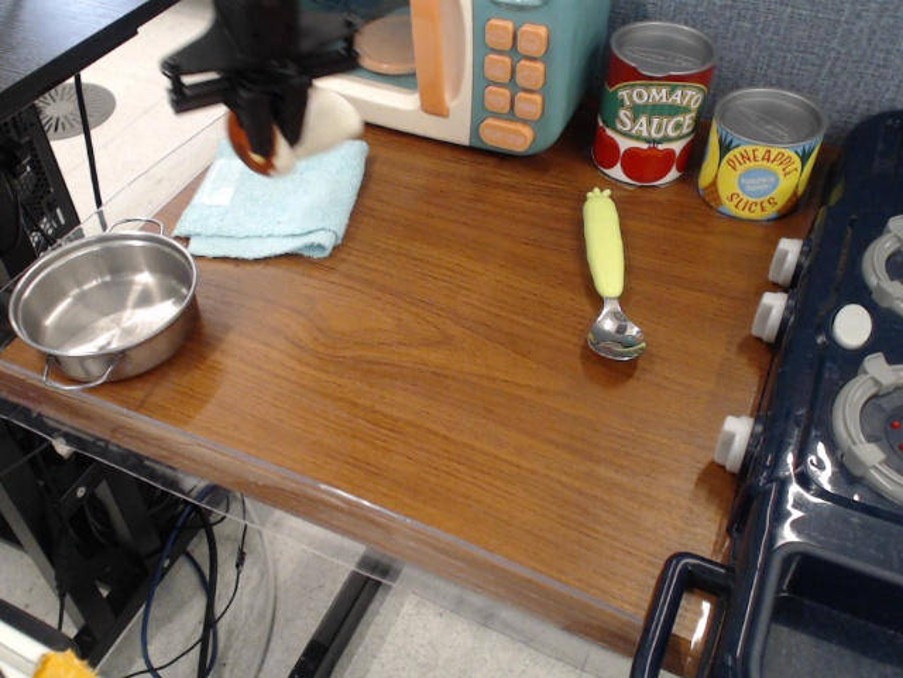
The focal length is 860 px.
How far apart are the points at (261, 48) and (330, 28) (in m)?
0.043
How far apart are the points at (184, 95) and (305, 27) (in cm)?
7.0
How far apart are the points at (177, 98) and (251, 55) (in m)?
0.044
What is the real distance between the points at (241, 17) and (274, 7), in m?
0.015
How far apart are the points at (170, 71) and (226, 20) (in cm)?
3.9
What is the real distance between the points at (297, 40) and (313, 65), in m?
0.030
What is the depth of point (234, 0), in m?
0.389
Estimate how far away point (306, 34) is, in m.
0.430
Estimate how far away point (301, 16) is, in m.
0.436
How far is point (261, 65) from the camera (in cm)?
41.7
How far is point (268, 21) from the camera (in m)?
0.398
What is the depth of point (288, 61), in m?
0.423
